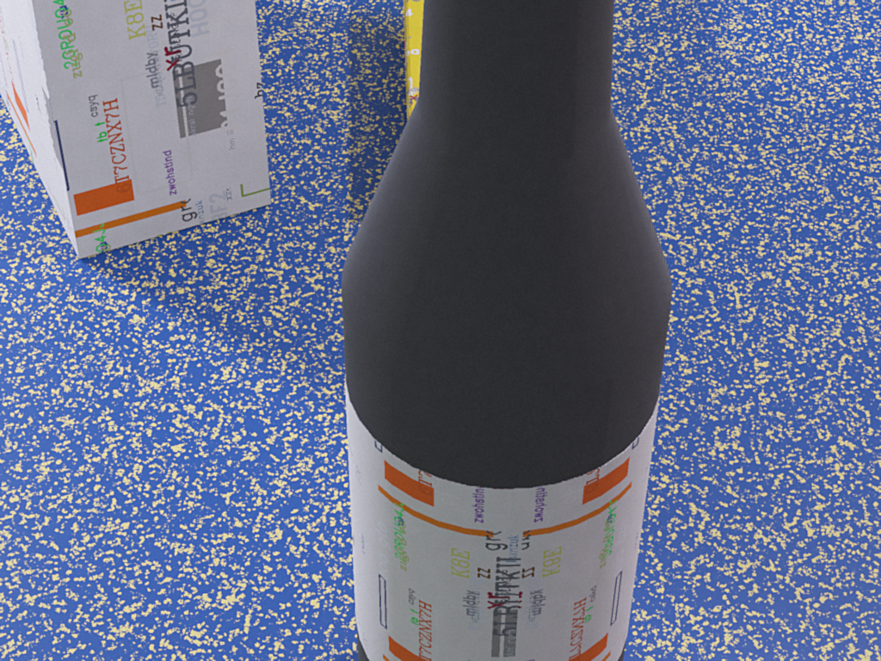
Between point (439, 450) and point (122, 264), the one that comes first in depth is point (439, 450).
Between point (877, 201) and point (570, 40), the one that comes first in depth is point (570, 40).
Between point (89, 199) and point (534, 152), the one that comes first in depth is point (534, 152).
Measured from the camera, point (384, 145) is 568 millimeters away.
distance from point (877, 201) to point (122, 264) is roughly 235 millimeters
